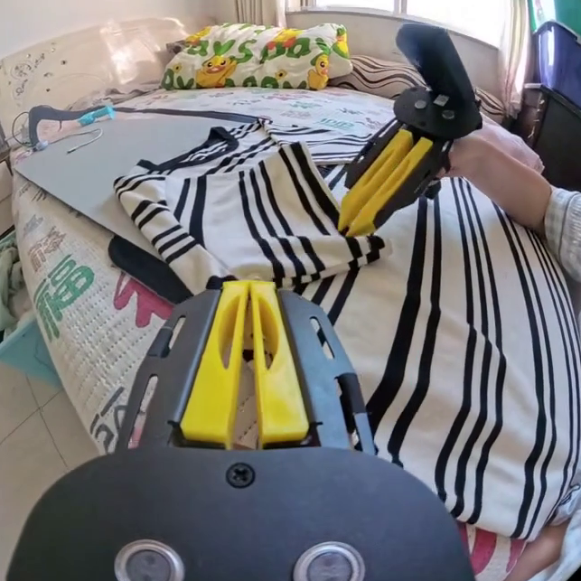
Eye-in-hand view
The range from the camera to the point at (238, 118) is 72 centimetres.
The point at (191, 225) has a depth from the camera of 31 centimetres.
Of the point at (59, 133) and the point at (327, 257), the one nearer the lens is the point at (327, 257).
